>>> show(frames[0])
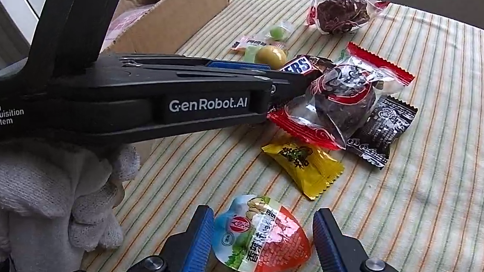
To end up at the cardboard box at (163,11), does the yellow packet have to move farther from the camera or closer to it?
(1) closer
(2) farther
(2) farther
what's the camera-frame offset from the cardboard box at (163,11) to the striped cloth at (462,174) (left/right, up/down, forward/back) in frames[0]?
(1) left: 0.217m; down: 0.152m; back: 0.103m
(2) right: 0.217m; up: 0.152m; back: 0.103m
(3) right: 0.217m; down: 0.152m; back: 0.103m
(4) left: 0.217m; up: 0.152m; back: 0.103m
(3) right: 0.217m; down: 0.152m; back: 0.103m
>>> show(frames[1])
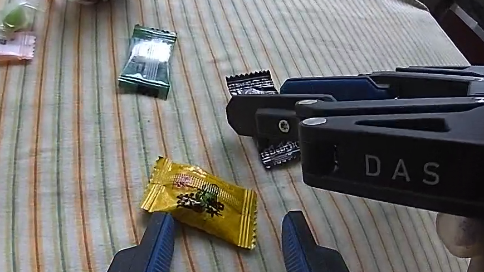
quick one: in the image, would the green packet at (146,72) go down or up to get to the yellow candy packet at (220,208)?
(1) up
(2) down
(2) down
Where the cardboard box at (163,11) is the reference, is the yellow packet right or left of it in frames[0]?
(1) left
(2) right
(2) right
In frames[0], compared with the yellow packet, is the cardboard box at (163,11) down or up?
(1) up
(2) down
(1) up
